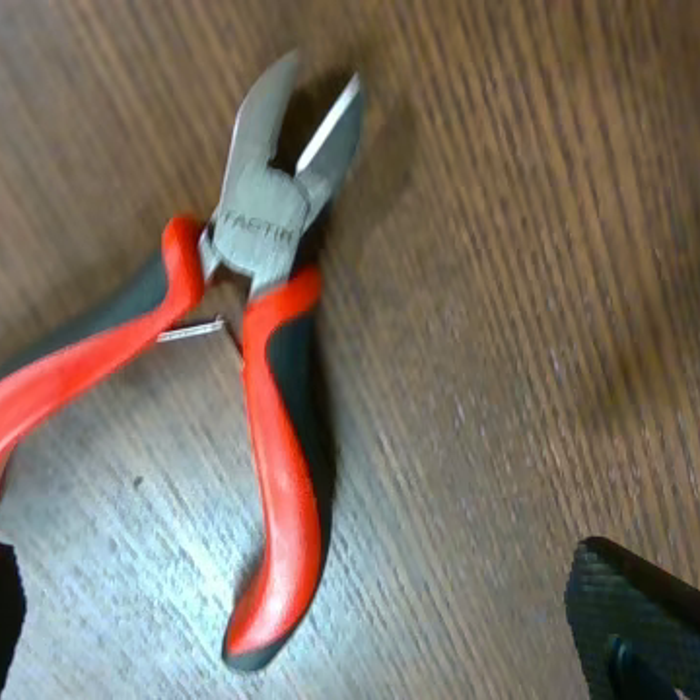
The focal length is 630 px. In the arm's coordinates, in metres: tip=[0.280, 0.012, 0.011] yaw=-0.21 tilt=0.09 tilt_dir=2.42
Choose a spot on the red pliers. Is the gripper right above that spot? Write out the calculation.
Red pliers: pixel (273, 201)
Where the gripper would land: (299, 524)
Offset right in the picture ≈ -0.005 m
Offset up in the picture ≈ 0.053 m
Picture right, in the arm's axes = (cos(yaw), sin(yaw)) = (cos(-0.21), sin(-0.21)) = (0.978, -0.208)
Picture up, in the arm's axes = (-sin(yaw), cos(yaw)) = (0.208, 0.978)
Move = offset right * picture right + offset up * picture up = -0.005 * (0.978, -0.208) + 0.053 * (0.208, 0.978) = (0.006, 0.053) m
Goal = tip + move = (0.280, 0.012) + (0.006, 0.053) = (0.286, 0.065) m
Distance to move = sqrt(0.006^2 + 0.053^2) = 0.053 m
Lined up (within 0.02 m)? 0.053 >= 0.02, so no
